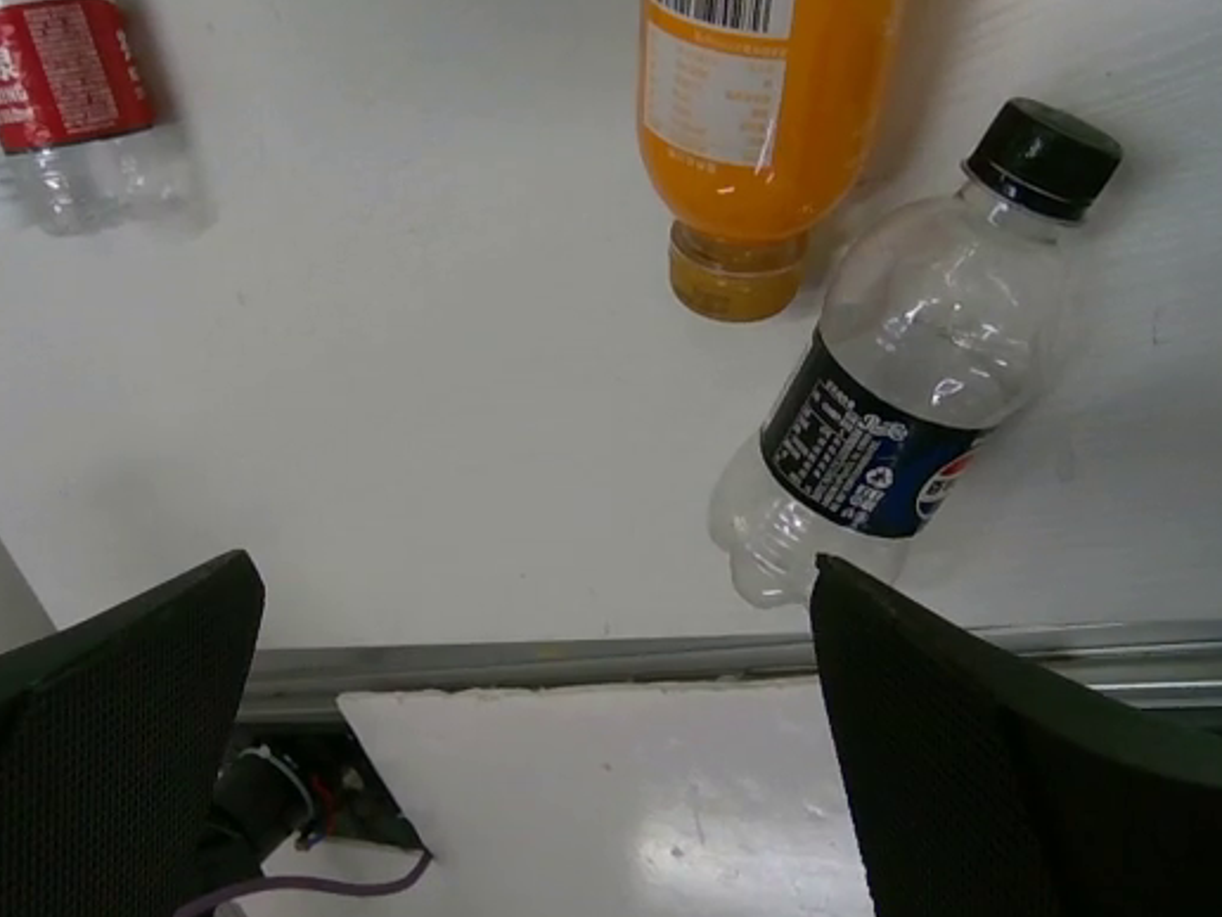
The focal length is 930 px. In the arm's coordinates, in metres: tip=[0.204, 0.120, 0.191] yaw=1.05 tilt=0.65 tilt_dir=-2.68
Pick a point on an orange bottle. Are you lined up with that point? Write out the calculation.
Orange bottle: at (777, 62)
Spot straight below the gripper: (826, 305)
Error right in the picture ≈ -0.011 m
Error up in the picture ≈ 0.062 m
Picture right, in the arm's axes = (cos(yaw), sin(yaw)) = (cos(1.05), sin(1.05)) = (0.498, 0.867)
Picture up, in the arm's axes = (-sin(yaw), cos(yaw)) = (-0.867, 0.498)
Move = error right · picture right + error up · picture up = -0.011 · (0.498, 0.867) + 0.062 · (-0.867, 0.498) = (-0.059, 0.021) m
Goal = tip + move = (0.204, 0.120) + (-0.059, 0.021) = (0.145, 0.141) m
Distance to move = √((-0.059)² + 0.021²) = 0.063 m
Lined up (within 0.02 m)? 0.063 ≥ 0.02, so no
